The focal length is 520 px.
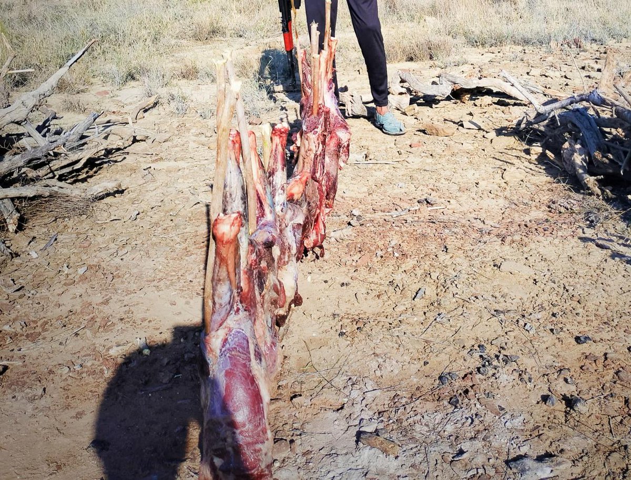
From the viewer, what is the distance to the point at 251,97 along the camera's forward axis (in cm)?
618

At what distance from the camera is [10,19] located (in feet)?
36.4

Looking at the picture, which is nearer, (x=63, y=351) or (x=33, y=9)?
(x=63, y=351)

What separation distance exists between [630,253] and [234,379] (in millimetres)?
2471

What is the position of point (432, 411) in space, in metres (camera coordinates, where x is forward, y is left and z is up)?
(2.09, -0.47, -0.69)

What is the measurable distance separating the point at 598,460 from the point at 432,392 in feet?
2.07

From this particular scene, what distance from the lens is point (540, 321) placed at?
99.8 inches

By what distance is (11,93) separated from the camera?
268 inches

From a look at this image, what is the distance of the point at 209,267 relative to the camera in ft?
5.73

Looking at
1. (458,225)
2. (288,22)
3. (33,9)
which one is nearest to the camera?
(458,225)

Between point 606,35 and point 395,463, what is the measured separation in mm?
8613

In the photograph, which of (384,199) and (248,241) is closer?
(248,241)

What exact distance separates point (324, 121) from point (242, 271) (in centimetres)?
169

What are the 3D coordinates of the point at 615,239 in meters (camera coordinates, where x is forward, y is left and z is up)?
(3.13, -1.81, 0.00)

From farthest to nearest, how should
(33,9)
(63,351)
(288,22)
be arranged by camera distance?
(33,9), (288,22), (63,351)

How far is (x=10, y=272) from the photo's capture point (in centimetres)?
321

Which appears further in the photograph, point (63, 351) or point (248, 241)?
point (63, 351)

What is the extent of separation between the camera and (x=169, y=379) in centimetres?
235

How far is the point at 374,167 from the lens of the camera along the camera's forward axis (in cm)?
443

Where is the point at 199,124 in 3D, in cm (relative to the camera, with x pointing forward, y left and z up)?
(566, 127, 126)

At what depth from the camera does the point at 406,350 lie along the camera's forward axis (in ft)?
7.97

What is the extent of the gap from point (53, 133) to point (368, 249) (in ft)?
10.7

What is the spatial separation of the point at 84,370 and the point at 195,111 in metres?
4.19
